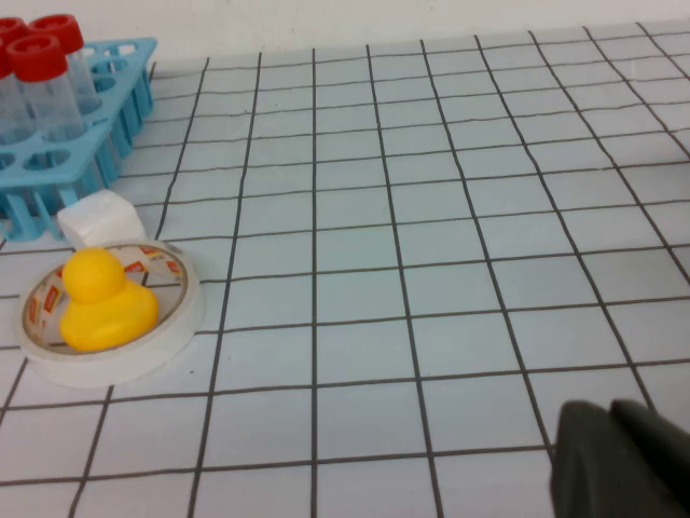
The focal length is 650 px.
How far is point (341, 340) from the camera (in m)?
0.30
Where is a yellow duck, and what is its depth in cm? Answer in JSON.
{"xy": [111, 310], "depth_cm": 29.4}
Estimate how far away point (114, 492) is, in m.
0.25
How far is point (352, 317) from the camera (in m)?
0.31
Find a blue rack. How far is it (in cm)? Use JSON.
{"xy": [44, 175], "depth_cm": 33.4}
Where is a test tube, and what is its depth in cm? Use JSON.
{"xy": [37, 56], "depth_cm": 33.2}
